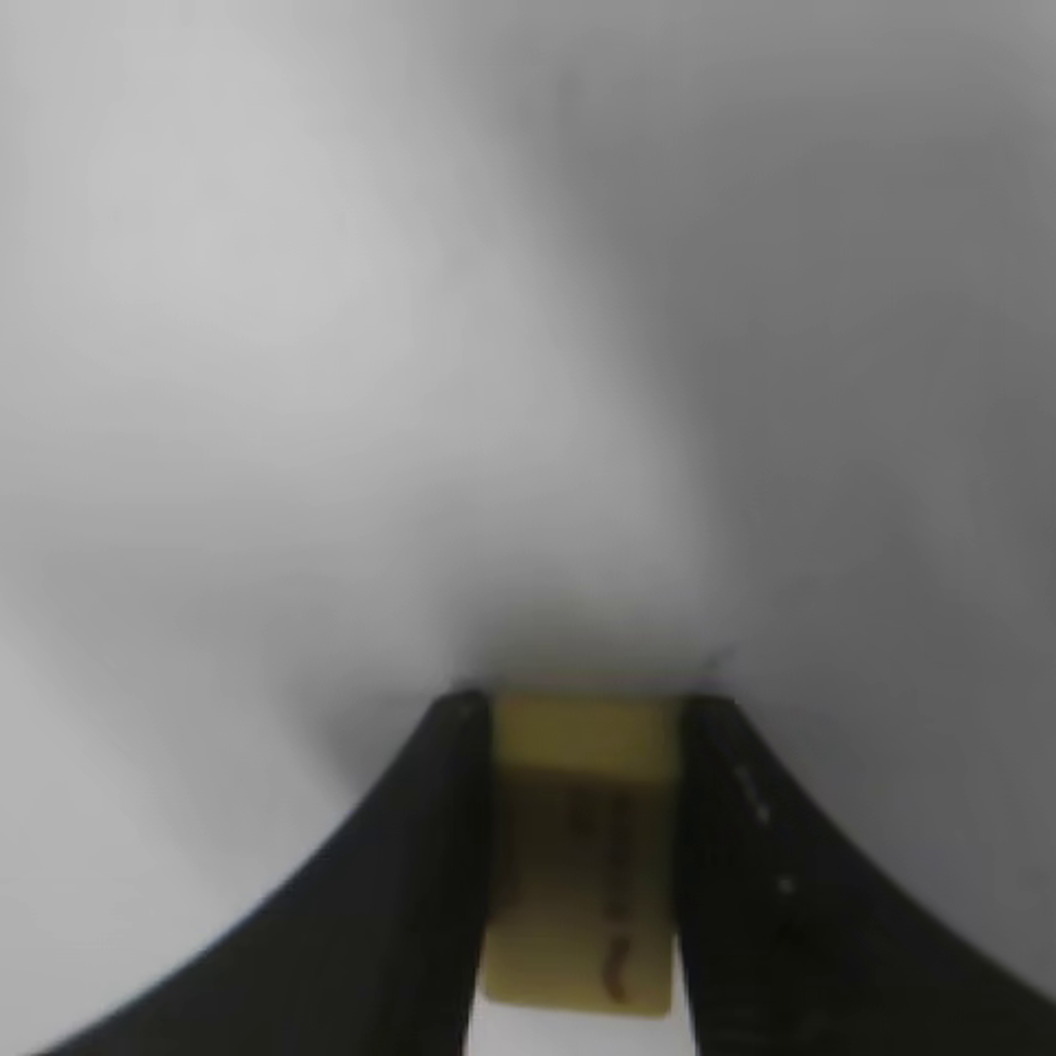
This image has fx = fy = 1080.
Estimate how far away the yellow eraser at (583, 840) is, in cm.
11.4
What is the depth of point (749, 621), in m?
0.12
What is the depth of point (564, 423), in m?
0.11
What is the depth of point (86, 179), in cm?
10.8
